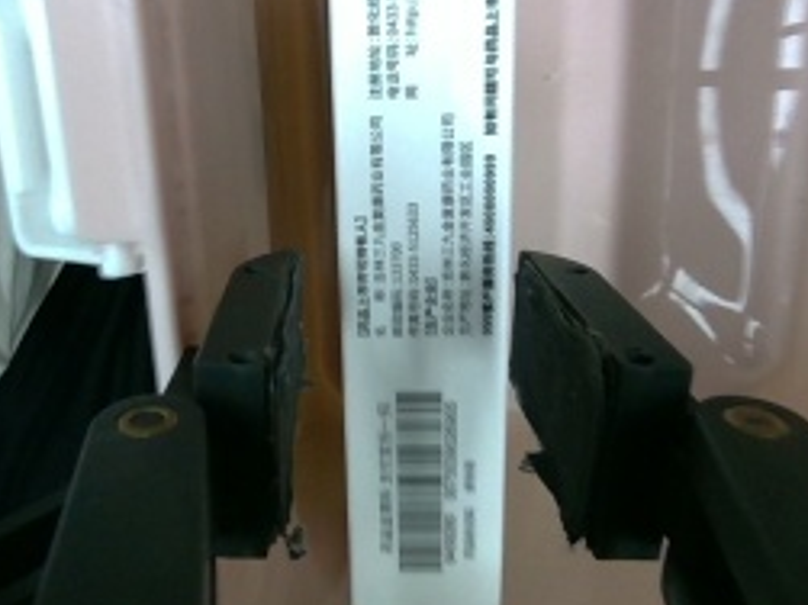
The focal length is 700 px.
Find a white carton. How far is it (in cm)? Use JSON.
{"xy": [423, 249], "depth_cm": 11.6}
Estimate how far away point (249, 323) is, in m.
0.083
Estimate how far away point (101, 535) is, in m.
0.055
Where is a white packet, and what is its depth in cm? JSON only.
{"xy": [423, 201], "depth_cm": 11.4}
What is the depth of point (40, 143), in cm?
10.8
